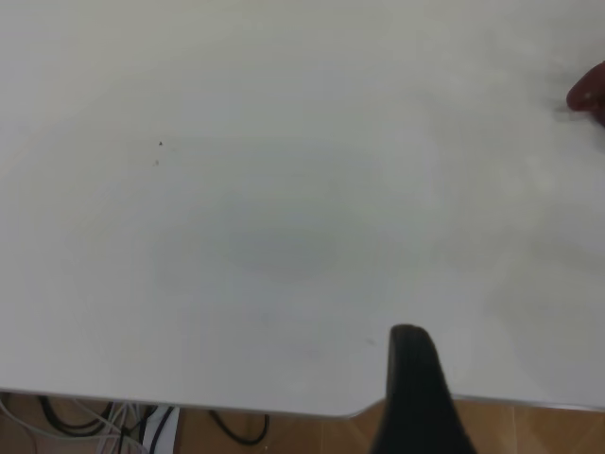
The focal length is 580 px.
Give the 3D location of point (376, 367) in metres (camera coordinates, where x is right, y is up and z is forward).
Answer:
(0.054, -0.107, 0.464)

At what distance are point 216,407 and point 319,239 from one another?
16.4 cm

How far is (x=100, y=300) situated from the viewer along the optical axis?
0.48 m

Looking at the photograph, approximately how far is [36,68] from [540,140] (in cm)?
49.9

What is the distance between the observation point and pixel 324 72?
592mm

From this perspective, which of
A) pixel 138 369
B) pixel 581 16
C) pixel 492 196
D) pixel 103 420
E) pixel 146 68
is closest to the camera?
pixel 138 369

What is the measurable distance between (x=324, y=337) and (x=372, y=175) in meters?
0.16

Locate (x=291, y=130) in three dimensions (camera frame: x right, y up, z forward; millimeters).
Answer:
(-17, 101, 560)

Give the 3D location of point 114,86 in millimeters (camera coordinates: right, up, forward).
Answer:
(-190, 145, 572)

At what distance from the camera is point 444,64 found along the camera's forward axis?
0.60 meters

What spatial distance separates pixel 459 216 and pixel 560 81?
0.653 ft

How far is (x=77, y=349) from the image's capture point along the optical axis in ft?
1.51

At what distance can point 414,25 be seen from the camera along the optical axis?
62.5 centimetres

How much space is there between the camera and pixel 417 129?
0.57 metres

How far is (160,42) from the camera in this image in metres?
0.60

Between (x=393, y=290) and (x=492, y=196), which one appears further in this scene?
(x=492, y=196)

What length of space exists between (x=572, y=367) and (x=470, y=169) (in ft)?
0.64

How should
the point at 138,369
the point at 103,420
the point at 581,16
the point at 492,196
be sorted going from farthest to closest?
the point at 103,420 → the point at 581,16 → the point at 492,196 → the point at 138,369

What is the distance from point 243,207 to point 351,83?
6.96 inches

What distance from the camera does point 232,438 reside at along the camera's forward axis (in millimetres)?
1293

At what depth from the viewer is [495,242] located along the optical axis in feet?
1.70

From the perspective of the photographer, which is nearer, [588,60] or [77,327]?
[77,327]
